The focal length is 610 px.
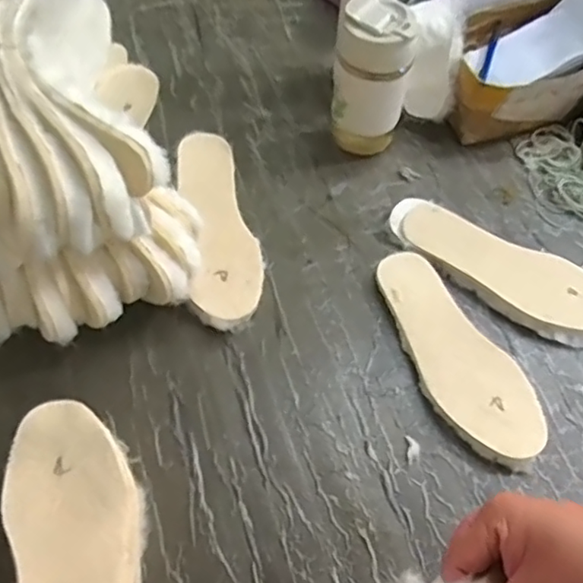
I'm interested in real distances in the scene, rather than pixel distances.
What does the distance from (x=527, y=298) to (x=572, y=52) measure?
33.8 cm

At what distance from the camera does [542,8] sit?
0.806m

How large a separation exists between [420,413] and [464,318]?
11.1 cm

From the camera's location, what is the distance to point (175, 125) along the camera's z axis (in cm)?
80.3

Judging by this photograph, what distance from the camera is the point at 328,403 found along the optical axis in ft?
1.917

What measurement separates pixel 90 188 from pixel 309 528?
0.327 metres

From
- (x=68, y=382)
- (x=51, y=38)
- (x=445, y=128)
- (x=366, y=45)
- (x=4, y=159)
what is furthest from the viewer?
(x=445, y=128)

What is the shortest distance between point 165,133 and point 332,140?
8.23 inches

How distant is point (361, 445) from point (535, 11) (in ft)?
1.967

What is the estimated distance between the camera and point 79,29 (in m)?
0.530

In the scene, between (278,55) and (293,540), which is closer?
(293,540)

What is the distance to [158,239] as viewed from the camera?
0.572 m

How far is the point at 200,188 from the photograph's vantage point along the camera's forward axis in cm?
69.6

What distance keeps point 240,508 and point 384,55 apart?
0.477m

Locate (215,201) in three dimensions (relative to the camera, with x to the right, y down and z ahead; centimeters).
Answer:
(-8.3, -9.5, 69.2)

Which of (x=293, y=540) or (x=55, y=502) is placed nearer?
(x=55, y=502)

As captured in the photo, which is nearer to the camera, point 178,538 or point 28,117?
point 28,117

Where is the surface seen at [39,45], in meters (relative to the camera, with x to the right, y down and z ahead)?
(-0.183, -0.174, 0.480)

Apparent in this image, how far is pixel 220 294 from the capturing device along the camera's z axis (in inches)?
24.78

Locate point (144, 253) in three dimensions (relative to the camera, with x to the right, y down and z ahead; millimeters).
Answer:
(-133, -31, 566)

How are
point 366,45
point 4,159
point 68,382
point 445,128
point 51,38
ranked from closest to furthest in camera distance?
point 4,159
point 51,38
point 68,382
point 366,45
point 445,128

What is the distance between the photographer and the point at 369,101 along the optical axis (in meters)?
0.705

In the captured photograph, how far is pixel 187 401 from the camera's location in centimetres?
58.5
